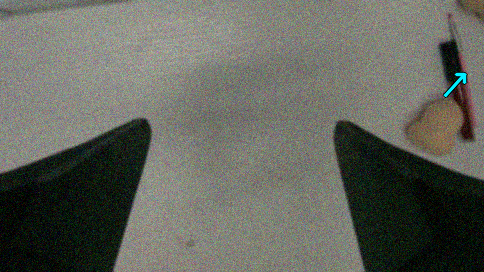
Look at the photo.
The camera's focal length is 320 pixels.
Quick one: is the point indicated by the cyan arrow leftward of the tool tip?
No
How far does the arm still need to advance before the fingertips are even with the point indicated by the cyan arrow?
12.5 cm
